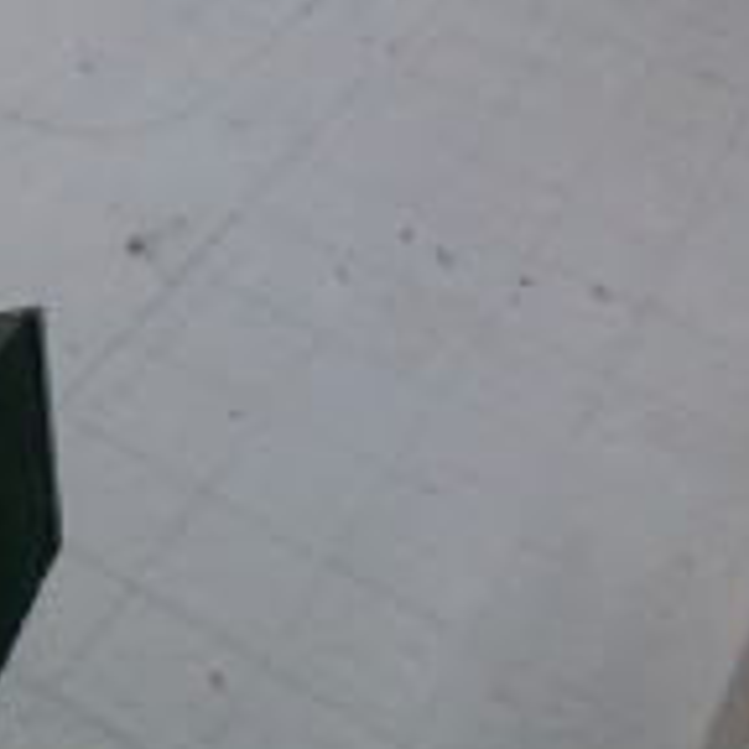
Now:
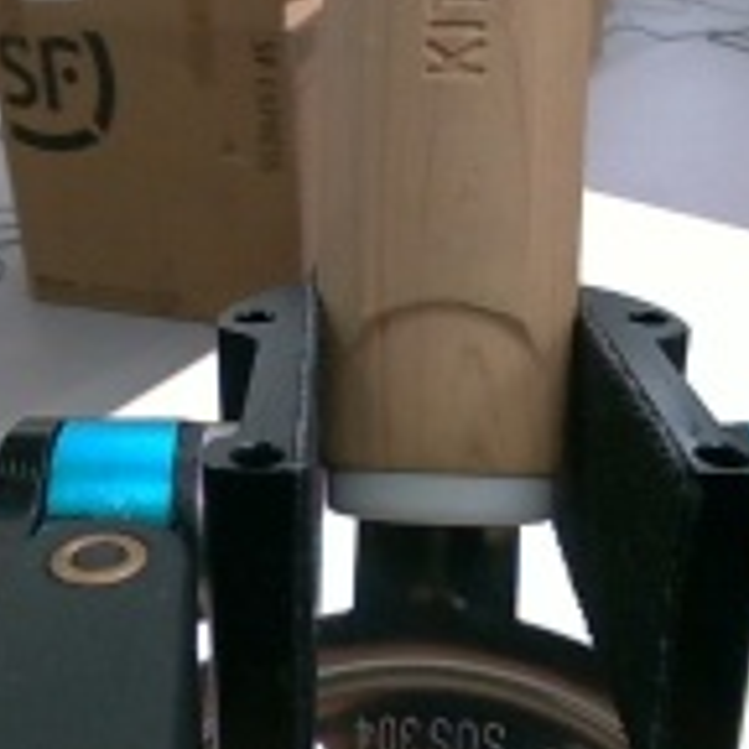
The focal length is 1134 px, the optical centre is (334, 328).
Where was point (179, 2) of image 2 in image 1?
out of view
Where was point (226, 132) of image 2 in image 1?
out of view
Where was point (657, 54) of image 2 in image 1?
out of view
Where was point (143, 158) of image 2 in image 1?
out of view
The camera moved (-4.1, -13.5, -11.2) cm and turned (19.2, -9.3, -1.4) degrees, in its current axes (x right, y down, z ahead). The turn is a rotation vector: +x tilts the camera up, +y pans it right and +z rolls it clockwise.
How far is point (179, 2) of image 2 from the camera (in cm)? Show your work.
Match in image 1: out of view, so can't triangulate
Estimated depth ~ 169.3 cm
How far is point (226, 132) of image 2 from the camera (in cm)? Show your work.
Match in image 1: out of view, so can't triangulate
Estimated depth ~ 176.8 cm
